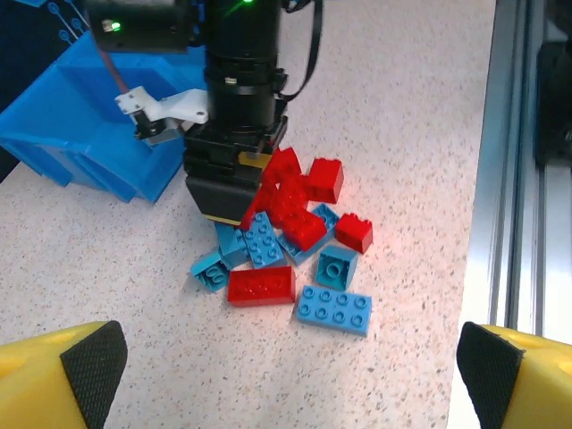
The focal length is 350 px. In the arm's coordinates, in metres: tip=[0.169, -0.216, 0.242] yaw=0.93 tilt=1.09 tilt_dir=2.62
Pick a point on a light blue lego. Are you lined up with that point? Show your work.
Light blue lego: at (342, 312)
Where the gripper would land, going straight down: (358, 416)
Error right in the picture ≈ -0.004 m
Error up in the picture ≈ 0.078 m
Picture right, in the arm's axes = (cos(yaw), sin(yaw)) = (cos(0.93), sin(0.93)) = (0.598, 0.802)
Picture up, in the arm's axes = (-sin(yaw), cos(yaw)) = (-0.802, 0.598)
Move = error right * picture right + error up * picture up = -0.004 * (0.598, 0.802) + 0.078 * (-0.802, 0.598) = (-0.065, 0.043) m
New position = tip + move = (0.169, -0.216) + (-0.065, 0.043) = (0.104, -0.173) m
Length of the move = sqrt((-0.065)^2 + 0.043^2) = 0.078 m
Lined up (within 0.02 m)? 0.078 >= 0.02, so no
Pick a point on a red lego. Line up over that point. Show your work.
Red lego: at (266, 286)
Where the gripper would land, going straight down: (358, 416)
Error right in the picture ≈ -0.075 m
Error up in the picture ≈ 0.109 m
Picture right, in the arm's axes = (cos(yaw), sin(yaw)) = (cos(0.93), sin(0.93)) = (0.598, 0.802)
Picture up, in the arm's axes = (-sin(yaw), cos(yaw)) = (-0.802, 0.598)
Move = error right * picture right + error up * picture up = -0.075 * (0.598, 0.802) + 0.109 * (-0.802, 0.598) = (-0.132, 0.005) m
New position = tip + move = (0.169, -0.216) + (-0.132, 0.005) = (0.037, -0.211) m
Length of the move = sqrt((-0.132)^2 + 0.005^2) = 0.132 m
Lined up before moving (within 0.02 m)? 0.132 >= 0.02, so no
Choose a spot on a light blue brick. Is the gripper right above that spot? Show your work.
Light blue brick: at (209, 270)
Where the gripper would land, going straight down: (358, 416)
Error right in the picture ≈ -0.136 m
Error up in the picture ≈ 0.131 m
Picture right, in the arm's axes = (cos(yaw), sin(yaw)) = (cos(0.93), sin(0.93)) = (0.598, 0.802)
Picture up, in the arm's axes = (-sin(yaw), cos(yaw)) = (-0.802, 0.598)
Move = error right * picture right + error up * picture up = -0.136 * (0.598, 0.802) + 0.131 * (-0.802, 0.598) = (-0.186, -0.031) m
New position = tip + move = (0.169, -0.216) + (-0.186, -0.031) = (-0.017, -0.247) m
Length of the move = sqrt((-0.186)^2 + (-0.031)^2) = 0.189 m
Lined up (within 0.02 m)? 0.189 >= 0.02, so no
